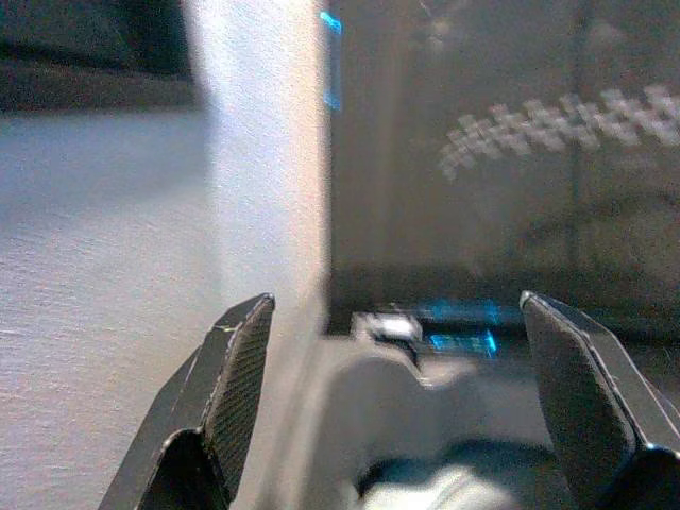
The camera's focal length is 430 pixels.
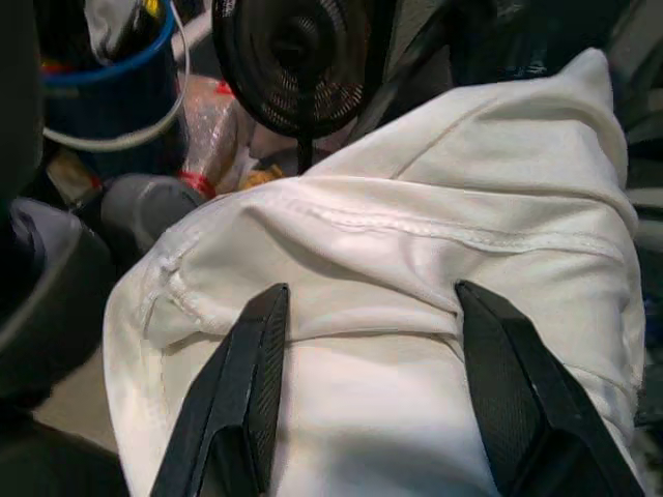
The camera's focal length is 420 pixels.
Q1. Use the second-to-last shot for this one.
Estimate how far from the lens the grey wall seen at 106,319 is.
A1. 316 mm

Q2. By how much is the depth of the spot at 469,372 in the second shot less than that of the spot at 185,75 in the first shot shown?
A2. 276 mm

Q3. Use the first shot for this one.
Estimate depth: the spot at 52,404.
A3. 268 mm

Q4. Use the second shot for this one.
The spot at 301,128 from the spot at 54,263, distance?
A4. 656 mm

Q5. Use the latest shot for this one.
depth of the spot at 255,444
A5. 76 mm

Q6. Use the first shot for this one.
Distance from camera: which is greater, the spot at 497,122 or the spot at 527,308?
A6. the spot at 497,122

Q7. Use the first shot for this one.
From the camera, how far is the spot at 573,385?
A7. 83 mm

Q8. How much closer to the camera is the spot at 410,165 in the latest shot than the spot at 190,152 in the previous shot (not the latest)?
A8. 298 mm

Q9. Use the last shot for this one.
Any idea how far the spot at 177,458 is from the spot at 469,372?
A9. 68 mm

